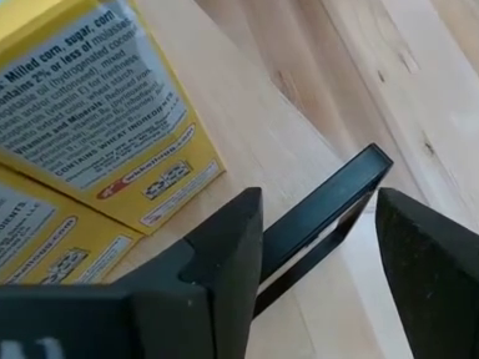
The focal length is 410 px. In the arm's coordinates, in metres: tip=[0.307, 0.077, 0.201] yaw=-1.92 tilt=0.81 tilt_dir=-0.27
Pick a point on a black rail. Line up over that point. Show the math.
Black rail: pixel (323, 216)
Going straight down, the gripper lands at: (322, 230)
Gap right in the image ≈ 0.001 m
Gap up in the image ≈ 0.004 m
Image right, in the arm's axes = (cos(yaw), sin(yaw)) = (cos(-1.92), sin(-1.92)) = (-0.342, -0.940)
Image up, in the arm's axes = (-sin(yaw), cos(yaw)) = (0.940, -0.342)
Move = gap right × image right + gap up × image up = 0.001 × (-0.342, -0.940) + 0.004 × (0.940, -0.342) = (0.003, -0.002) m
New position = tip + move = (0.307, 0.077) + (0.003, -0.002) = (0.310, 0.075) m
Length of the move = √(0.003² + (-0.002)²) = 0.004 m
Lined up already (within 0.02 m)? 0.004 < 0.02, so yes
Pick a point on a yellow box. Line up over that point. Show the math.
Yellow box: pixel (54, 85)
Going straight down, the gripper lands at: (322, 230)
Gap right in the image ≈ -0.048 m
Gap up in the image ≈ 0.009 m
Image right, in the arm's axes = (cos(yaw), sin(yaw)) = (cos(-1.92), sin(-1.92)) = (-0.342, -0.940)
Image up, in the arm's axes = (-sin(yaw), cos(yaw)) = (0.940, -0.342)
Move = gap right × image right + gap up × image up = -0.048 × (-0.342, -0.940) + 0.009 × (0.940, -0.342) = (0.025, 0.042) m
New position = tip + move = (0.307, 0.077) + (0.025, 0.042) = (0.332, 0.119) m
Length of the move = √(0.025² + 0.042²) = 0.049 m
Lined up already (within 0.02 m)? 0.049 ≥ 0.02, so no
